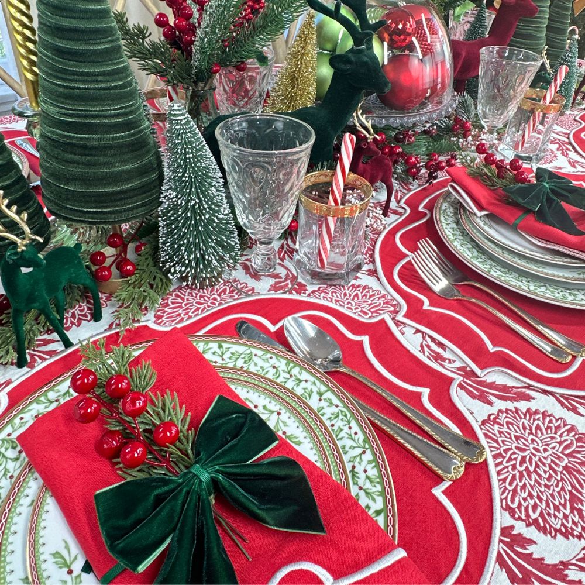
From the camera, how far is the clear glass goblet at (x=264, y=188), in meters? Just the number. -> 0.542
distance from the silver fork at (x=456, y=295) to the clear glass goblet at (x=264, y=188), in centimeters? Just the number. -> 19.3
